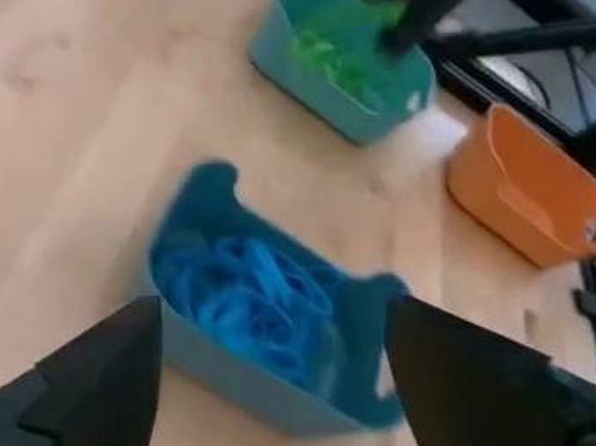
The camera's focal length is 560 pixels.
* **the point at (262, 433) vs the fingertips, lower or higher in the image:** lower
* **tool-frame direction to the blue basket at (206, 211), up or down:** down
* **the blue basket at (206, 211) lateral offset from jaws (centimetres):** left: 2.1
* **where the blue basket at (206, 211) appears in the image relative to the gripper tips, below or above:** above
